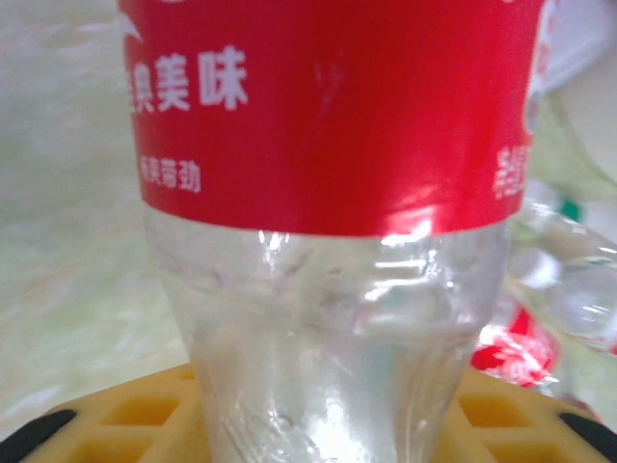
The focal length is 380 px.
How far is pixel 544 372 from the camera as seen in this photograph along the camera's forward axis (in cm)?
26.7

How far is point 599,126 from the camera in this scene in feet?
1.433

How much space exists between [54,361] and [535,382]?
315 mm

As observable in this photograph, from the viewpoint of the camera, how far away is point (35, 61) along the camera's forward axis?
25.1 centimetres

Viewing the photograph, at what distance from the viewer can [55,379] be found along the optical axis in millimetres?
216

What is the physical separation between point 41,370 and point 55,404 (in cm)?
2.1

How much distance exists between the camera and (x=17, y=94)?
0.243 meters

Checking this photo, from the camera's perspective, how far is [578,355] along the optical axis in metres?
0.363

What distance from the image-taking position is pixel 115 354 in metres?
0.230

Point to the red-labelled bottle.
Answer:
[328, 116]

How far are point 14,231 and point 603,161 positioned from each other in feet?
1.904

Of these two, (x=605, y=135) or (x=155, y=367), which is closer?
(x=155, y=367)

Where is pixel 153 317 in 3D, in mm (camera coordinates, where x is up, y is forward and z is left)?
(-56, 242, 99)

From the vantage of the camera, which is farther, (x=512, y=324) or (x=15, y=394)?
(x=512, y=324)

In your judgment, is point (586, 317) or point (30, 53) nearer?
point (30, 53)

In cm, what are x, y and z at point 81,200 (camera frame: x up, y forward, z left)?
(2.0, 24.2, 14.7)

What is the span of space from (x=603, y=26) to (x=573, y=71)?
0.210ft

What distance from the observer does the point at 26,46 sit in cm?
25.1
